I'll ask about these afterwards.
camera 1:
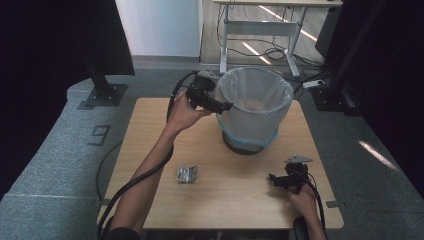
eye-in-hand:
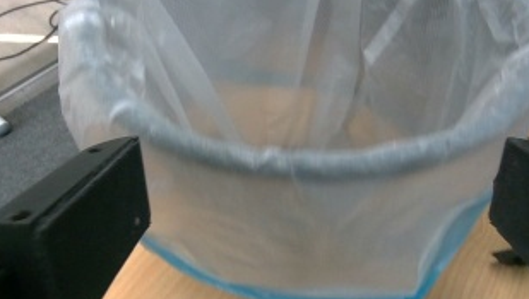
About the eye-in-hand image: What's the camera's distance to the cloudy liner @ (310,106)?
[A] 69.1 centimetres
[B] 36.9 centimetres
[B]
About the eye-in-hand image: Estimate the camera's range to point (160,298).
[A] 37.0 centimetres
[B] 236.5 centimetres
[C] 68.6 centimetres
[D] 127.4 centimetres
[A]
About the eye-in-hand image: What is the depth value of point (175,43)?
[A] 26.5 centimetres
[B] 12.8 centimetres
[A]
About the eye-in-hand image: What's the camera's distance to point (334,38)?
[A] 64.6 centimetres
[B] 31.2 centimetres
[B]
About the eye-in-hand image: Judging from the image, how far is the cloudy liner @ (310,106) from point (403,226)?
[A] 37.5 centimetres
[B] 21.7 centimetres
[B]
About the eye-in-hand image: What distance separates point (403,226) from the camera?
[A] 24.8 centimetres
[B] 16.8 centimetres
[B]
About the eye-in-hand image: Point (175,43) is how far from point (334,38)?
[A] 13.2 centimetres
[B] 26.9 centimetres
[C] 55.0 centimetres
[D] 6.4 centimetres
[A]
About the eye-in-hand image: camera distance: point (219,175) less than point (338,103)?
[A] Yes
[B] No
[A]
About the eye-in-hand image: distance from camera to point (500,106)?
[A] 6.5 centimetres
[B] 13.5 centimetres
[B]
